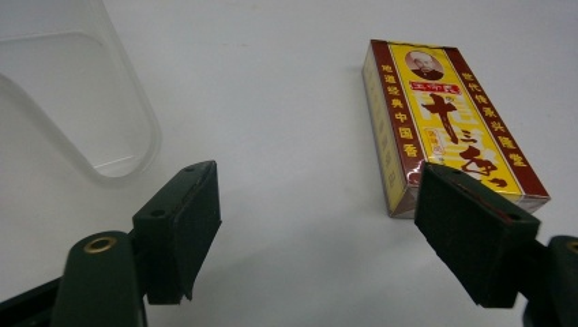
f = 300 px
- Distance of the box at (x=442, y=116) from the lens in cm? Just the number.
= 14.4
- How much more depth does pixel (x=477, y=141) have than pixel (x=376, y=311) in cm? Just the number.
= 2.6
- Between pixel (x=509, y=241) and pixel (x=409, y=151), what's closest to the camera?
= pixel (x=509, y=241)
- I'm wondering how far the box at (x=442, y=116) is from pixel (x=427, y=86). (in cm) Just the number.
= 2.5
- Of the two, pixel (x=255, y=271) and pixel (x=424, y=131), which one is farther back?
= pixel (x=424, y=131)
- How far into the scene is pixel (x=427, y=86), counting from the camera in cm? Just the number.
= 16.1
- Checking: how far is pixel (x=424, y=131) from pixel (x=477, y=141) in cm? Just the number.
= 2.4
